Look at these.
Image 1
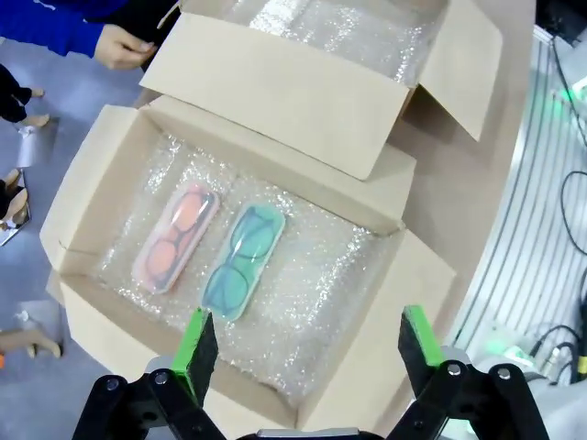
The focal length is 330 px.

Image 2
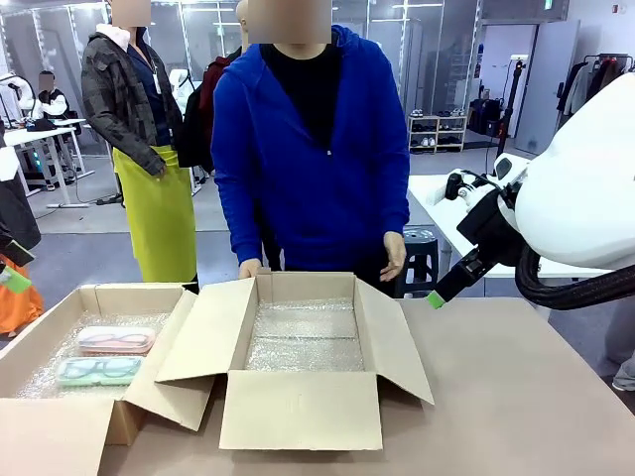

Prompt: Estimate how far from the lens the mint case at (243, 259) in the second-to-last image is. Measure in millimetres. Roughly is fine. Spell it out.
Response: Four hundred seven millimetres.

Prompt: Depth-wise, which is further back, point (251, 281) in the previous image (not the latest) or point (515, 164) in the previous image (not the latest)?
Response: Point (515, 164) in the previous image (not the latest).

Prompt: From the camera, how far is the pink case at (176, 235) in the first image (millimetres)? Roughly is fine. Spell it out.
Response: Four hundred fifty-one millimetres.

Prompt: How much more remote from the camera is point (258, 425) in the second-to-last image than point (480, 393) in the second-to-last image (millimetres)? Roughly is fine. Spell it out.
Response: Two hundred twenty-five millimetres.

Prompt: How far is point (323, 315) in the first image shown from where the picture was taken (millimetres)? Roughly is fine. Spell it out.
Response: Four hundred sixteen millimetres.

